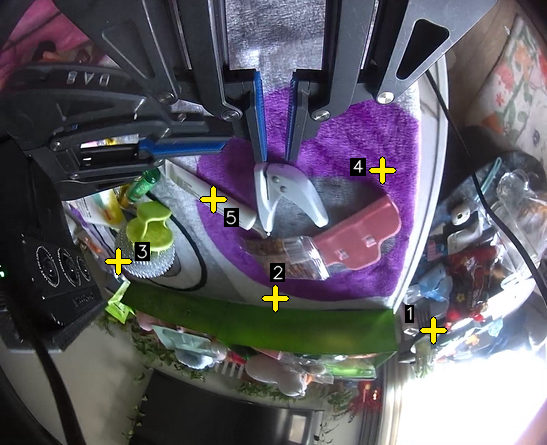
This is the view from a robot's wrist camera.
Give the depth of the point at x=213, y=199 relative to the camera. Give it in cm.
It's about 17.4 cm away.

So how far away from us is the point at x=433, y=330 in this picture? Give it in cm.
Approximately 55.7 cm.

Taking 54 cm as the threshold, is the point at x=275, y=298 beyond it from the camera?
No.

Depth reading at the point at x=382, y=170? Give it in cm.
About 13.7 cm.

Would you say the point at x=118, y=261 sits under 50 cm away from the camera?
Yes.

